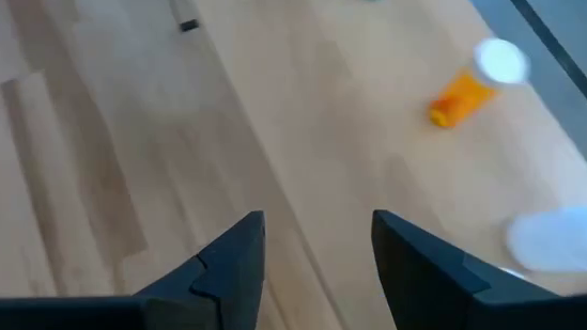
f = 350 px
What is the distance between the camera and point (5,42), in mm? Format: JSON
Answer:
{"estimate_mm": 377}
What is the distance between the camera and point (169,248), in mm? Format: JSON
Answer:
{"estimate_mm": 332}
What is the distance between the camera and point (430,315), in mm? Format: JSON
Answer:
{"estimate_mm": 73}
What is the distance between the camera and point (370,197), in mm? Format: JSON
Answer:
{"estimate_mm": 212}
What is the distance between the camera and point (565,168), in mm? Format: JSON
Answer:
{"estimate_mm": 231}
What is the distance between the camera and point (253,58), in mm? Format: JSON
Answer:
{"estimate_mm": 233}
